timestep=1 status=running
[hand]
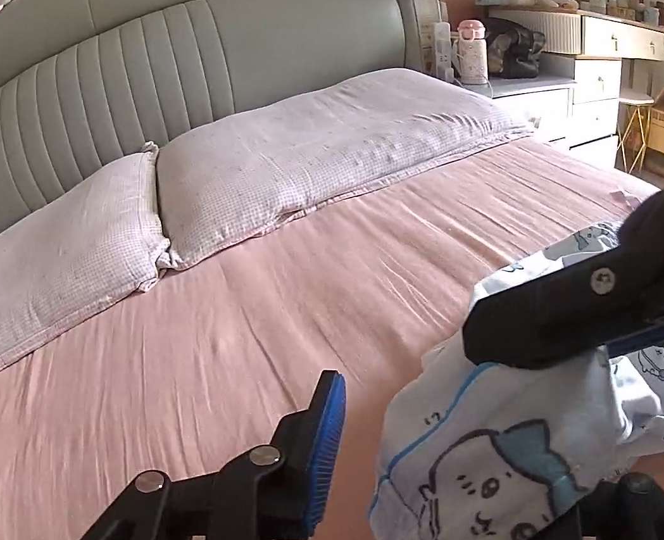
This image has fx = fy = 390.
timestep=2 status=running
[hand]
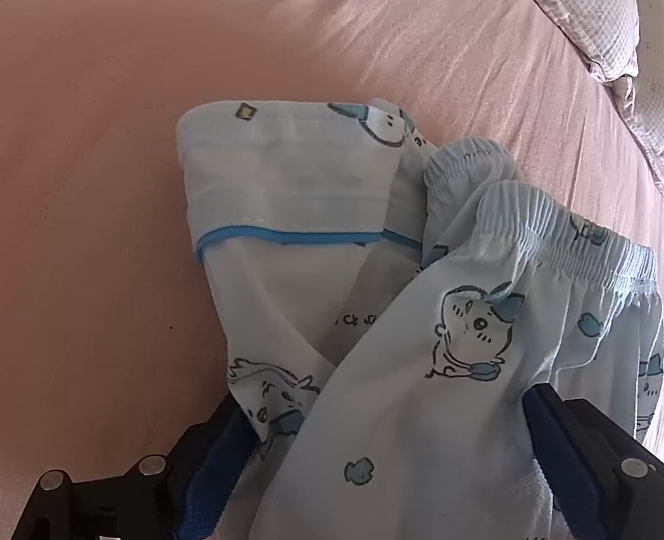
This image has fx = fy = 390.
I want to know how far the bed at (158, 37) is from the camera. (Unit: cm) 10.3 cm.
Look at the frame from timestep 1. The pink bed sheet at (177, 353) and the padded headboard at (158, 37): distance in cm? 64.5 cm.
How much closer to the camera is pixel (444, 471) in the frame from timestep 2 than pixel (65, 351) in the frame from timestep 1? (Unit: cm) 32.2 cm.
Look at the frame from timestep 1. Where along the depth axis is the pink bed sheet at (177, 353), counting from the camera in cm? 36.6 cm.
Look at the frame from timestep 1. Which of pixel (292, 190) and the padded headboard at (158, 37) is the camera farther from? The padded headboard at (158, 37).
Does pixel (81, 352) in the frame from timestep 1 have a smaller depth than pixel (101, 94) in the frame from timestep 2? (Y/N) N.
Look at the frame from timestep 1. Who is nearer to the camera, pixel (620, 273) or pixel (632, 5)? Pixel (620, 273).
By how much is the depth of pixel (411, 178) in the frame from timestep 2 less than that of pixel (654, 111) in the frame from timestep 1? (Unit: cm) 99.8 cm.
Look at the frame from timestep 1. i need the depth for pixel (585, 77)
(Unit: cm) 93.9 cm.
